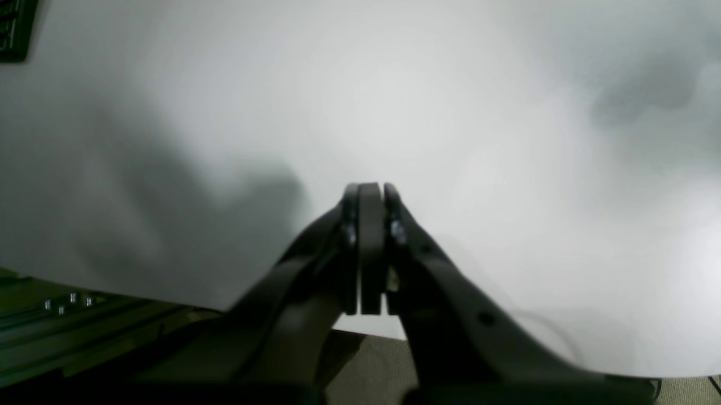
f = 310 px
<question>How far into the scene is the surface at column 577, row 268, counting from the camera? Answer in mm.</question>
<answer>I'd estimate 156 millimetres.</answer>
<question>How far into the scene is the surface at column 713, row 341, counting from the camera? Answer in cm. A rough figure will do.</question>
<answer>The depth is 14 centimetres.</answer>
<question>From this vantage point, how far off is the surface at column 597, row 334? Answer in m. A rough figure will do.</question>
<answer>Estimated at 0.15 metres.</answer>
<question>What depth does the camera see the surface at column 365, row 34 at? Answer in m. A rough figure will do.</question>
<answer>Roughly 0.19 metres from the viewpoint.</answer>
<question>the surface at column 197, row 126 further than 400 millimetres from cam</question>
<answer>Nope.</answer>
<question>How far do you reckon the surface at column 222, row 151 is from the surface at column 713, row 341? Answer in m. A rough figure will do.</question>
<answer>The distance is about 0.31 metres.</answer>
